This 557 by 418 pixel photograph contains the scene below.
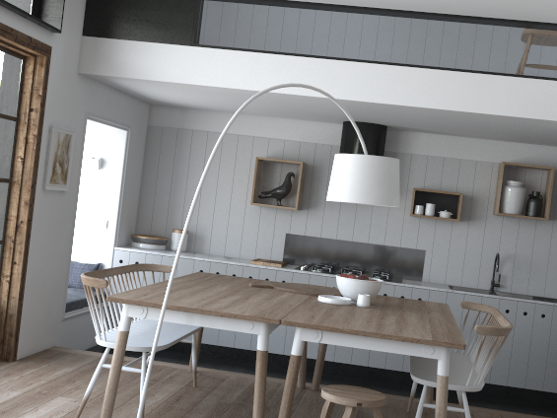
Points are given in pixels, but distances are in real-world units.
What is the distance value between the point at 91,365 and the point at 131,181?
2.41 m

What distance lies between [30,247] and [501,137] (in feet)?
13.8

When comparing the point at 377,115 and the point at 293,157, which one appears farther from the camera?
the point at 293,157

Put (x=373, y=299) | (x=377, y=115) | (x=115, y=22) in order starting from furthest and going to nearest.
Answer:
(x=377, y=115)
(x=115, y=22)
(x=373, y=299)

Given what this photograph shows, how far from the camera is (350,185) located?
16.8ft

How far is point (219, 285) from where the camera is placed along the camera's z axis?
5.77m

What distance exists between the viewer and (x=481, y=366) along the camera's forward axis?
519 centimetres

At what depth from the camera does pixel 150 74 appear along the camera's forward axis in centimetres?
667

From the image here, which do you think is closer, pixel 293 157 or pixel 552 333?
pixel 552 333

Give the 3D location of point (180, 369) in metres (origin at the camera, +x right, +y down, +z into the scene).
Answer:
(-0.74, 1.21, 6.59)

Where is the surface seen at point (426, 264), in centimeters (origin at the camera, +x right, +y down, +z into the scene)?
(140, 53, 822)

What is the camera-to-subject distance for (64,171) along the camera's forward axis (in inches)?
263

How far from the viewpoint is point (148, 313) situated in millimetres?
4620

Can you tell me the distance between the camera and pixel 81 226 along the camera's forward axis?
8.14 meters

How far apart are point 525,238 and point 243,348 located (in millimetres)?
2816

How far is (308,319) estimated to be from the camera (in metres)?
4.56

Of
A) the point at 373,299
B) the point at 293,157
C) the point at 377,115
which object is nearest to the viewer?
the point at 373,299

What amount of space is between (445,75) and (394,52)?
1.37 ft

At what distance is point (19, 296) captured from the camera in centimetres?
617

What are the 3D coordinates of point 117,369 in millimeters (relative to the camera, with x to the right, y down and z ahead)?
(-849, 849, 4619)

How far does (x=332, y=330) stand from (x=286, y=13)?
3.04 meters

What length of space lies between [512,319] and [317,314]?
3305 mm
